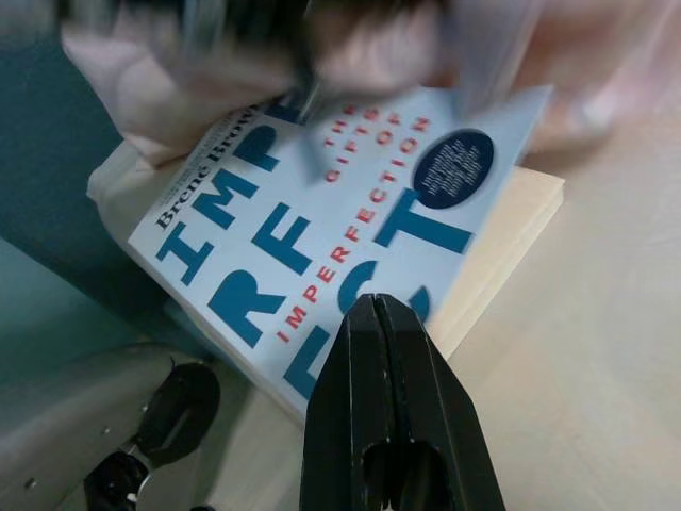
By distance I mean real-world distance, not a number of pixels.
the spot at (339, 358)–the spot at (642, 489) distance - 103 mm.
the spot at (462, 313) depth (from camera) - 150 mm.
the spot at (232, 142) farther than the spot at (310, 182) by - 52 mm.
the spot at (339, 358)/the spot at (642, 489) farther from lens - The spot at (642, 489).
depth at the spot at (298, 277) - 170 mm.
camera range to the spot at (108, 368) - 358 mm.
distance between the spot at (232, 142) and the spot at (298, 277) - 113 mm.
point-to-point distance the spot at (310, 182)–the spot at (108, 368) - 277 mm.
